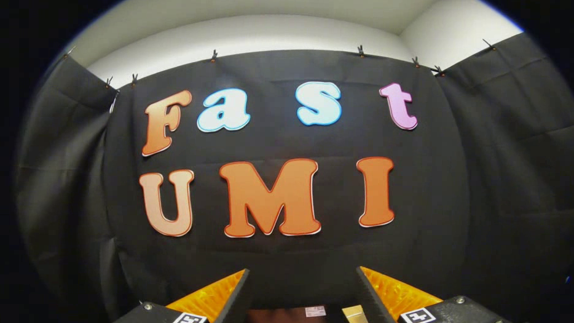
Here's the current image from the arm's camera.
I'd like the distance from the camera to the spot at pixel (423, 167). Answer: Maybe 0.724 m.
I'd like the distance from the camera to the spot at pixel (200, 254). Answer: Maybe 0.638 m.
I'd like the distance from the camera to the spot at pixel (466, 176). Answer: Maybe 0.703 m.
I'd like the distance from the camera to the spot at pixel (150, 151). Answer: Maybe 0.747 m.
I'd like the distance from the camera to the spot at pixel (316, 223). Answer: Maybe 0.657 m.
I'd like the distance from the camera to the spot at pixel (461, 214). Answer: Maybe 0.653 m.
